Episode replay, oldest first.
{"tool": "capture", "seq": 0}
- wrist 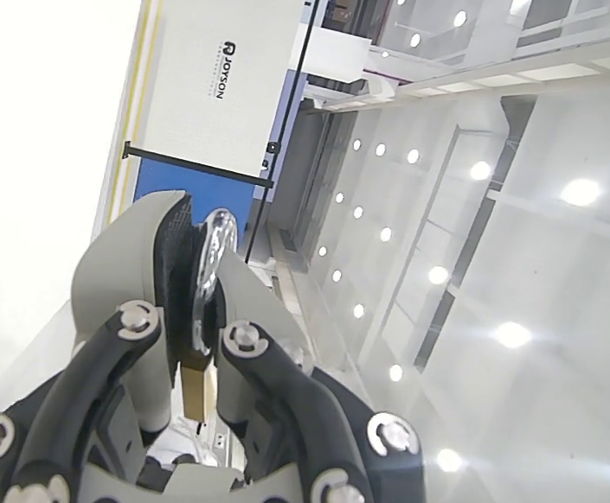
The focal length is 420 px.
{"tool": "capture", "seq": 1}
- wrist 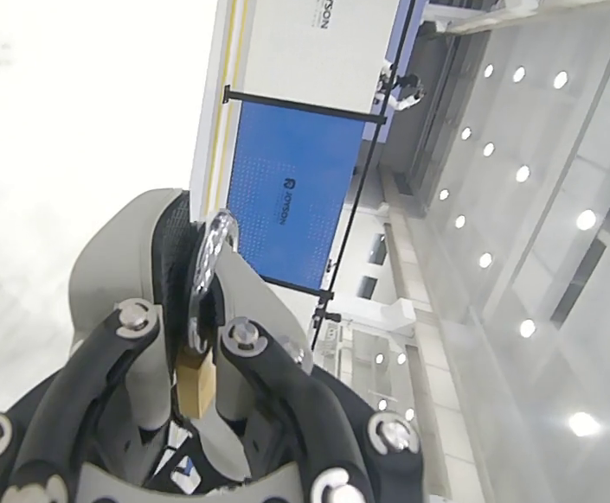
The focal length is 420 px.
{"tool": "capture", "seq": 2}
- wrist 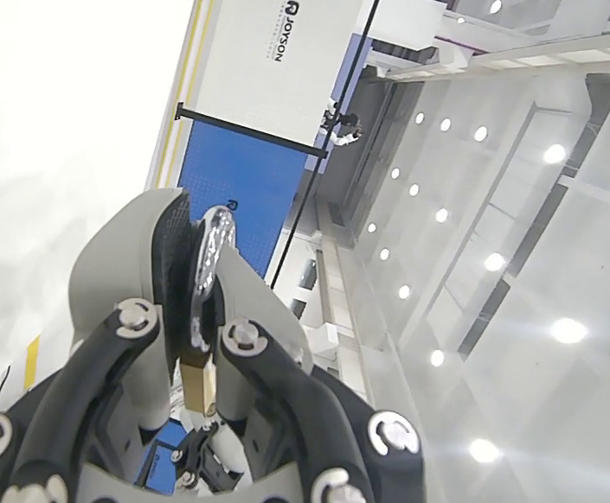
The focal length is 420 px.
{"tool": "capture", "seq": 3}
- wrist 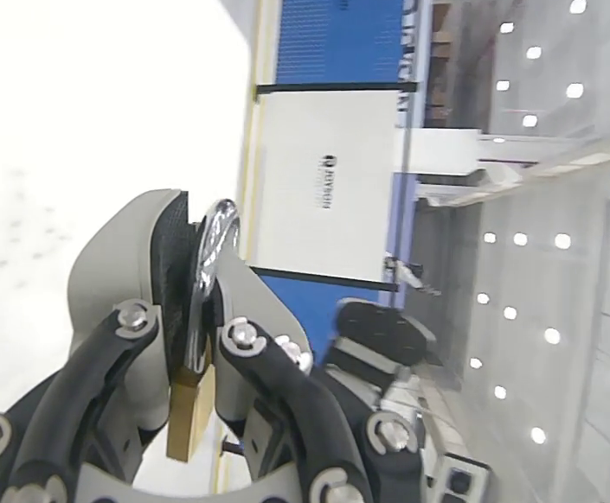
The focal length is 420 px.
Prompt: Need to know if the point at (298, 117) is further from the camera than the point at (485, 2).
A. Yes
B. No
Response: B

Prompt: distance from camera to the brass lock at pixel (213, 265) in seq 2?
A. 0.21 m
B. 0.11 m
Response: B

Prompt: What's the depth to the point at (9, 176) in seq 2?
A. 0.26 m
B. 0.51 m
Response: A

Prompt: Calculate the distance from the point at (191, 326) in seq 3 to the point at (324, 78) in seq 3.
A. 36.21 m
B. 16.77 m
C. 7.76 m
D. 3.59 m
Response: D

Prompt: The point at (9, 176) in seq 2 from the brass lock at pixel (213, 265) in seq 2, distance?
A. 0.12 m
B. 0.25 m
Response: B

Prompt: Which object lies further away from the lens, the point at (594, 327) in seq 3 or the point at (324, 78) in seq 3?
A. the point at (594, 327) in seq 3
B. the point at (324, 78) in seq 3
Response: A

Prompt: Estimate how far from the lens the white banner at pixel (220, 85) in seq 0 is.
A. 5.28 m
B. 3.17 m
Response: B

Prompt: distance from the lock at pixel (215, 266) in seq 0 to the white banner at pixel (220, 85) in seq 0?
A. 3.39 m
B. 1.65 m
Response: A

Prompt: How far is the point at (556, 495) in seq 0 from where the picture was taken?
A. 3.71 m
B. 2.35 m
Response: A

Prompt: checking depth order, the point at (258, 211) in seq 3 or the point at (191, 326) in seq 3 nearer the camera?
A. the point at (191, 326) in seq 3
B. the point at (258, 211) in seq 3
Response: A

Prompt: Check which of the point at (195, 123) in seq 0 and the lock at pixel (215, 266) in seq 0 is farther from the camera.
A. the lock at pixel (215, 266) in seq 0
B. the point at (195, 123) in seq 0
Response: B

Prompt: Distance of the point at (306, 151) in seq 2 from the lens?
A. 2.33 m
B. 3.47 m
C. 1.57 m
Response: B

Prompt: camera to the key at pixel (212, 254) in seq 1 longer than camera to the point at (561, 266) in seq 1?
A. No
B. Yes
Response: A

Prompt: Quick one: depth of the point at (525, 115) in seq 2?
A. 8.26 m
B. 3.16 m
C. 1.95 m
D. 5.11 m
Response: D

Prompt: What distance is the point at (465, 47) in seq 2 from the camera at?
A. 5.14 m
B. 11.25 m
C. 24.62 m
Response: A

